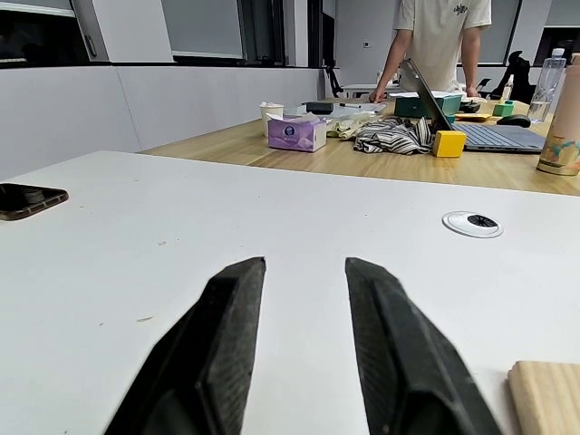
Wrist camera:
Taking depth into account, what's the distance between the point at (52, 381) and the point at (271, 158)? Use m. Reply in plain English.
About 0.522 m apart.

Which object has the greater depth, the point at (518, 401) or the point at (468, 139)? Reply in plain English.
The point at (468, 139) is the more distant one.

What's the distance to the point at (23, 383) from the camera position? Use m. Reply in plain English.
Maybe 0.159 m.

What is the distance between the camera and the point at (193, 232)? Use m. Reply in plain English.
Depth: 0.304 m.

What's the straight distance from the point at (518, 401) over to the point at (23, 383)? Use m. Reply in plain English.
Estimated: 0.274 m.

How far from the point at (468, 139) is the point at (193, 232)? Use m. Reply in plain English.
Just about 0.667 m.

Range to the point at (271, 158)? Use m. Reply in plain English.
The camera is 0.604 m from the point at (271, 158).

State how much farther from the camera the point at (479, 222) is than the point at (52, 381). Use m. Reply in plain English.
The point at (479, 222) sits 0.142 m further back.

